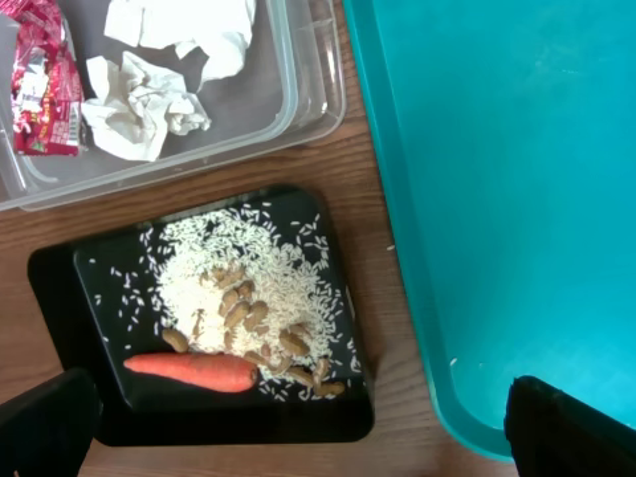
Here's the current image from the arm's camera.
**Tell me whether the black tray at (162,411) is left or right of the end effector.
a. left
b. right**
a.

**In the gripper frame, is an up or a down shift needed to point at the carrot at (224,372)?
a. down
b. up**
a.

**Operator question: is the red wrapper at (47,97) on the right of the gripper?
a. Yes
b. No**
b.

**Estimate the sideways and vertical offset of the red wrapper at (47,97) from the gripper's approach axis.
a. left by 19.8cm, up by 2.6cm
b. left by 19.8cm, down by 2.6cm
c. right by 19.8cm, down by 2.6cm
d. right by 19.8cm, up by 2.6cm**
a.

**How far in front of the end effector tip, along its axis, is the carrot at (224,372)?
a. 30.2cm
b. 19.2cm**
b.

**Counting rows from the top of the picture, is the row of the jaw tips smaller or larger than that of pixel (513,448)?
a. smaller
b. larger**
a.

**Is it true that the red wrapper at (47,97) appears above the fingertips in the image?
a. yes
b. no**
a.

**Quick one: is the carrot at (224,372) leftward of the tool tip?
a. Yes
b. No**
a.

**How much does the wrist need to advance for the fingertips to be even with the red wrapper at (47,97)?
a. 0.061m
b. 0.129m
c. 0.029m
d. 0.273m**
d.

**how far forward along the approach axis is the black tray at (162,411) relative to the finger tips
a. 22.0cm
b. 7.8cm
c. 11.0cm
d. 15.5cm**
a.

